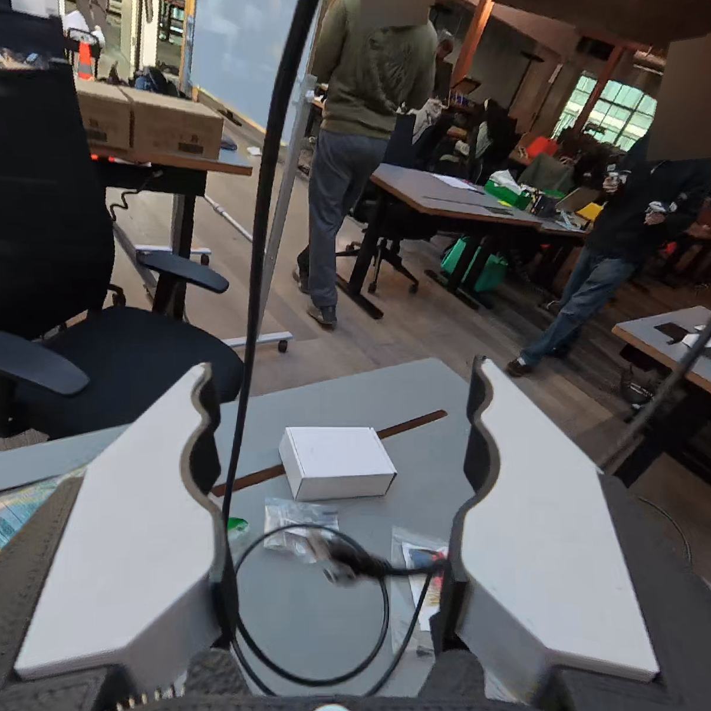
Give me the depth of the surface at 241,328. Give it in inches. 95.2
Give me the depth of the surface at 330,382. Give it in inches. 37.6
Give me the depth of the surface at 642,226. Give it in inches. 102.9
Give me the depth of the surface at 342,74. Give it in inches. 86.4
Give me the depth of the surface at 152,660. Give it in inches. 2.4
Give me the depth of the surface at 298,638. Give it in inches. 20.2
